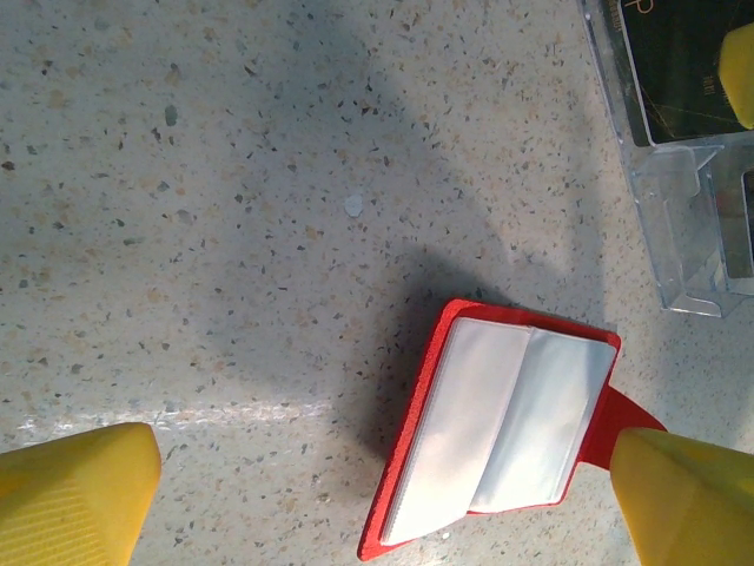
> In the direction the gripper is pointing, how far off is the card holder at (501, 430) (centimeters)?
Looks like 9.7cm.
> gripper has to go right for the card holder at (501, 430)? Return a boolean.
true
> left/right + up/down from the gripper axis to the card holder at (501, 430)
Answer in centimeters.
Move the gripper 5.7cm right and 9.0cm down.
